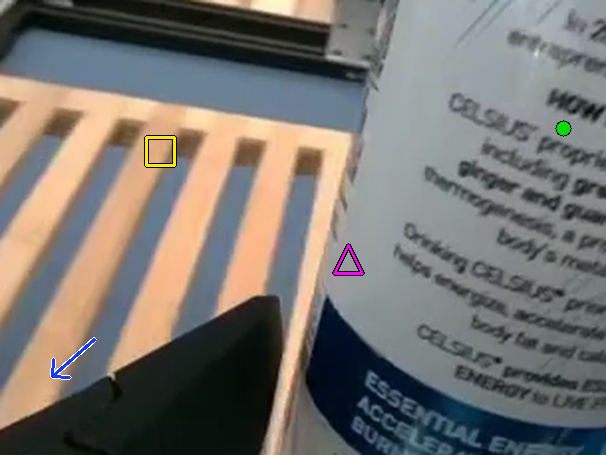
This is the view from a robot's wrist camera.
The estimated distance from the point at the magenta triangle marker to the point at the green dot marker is 3 cm.
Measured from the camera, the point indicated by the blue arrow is 21 cm away.
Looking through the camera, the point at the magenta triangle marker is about 8 cm away.
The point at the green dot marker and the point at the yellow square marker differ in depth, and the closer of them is the point at the green dot marker.
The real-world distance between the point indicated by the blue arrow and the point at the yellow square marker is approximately 11 cm.
